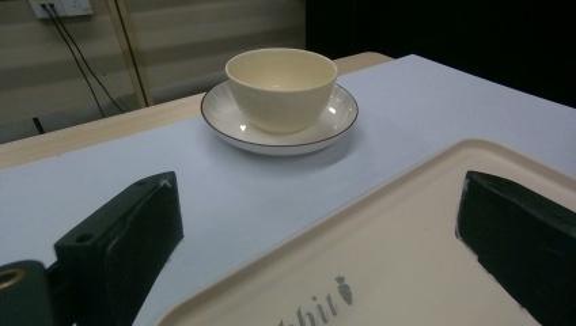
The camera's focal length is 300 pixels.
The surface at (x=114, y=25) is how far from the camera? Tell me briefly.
Looks like 1.189 m.

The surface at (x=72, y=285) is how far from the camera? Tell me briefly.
Looks like 0.057 m.

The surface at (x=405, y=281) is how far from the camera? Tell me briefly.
Looks like 0.203 m.

